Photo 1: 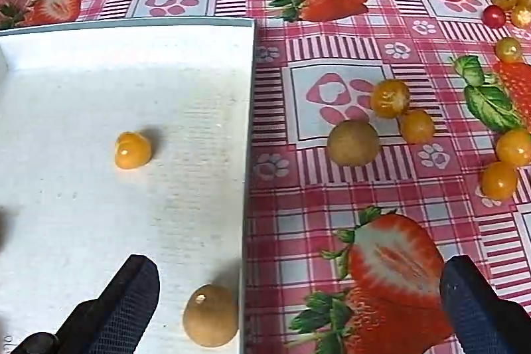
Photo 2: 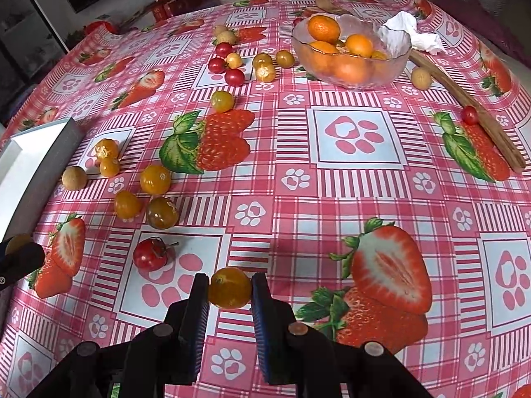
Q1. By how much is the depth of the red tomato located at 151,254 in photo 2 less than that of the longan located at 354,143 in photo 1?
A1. 6 cm

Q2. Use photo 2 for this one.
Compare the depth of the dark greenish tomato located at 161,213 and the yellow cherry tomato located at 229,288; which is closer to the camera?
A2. the yellow cherry tomato

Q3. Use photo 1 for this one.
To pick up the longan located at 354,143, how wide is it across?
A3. 3 cm

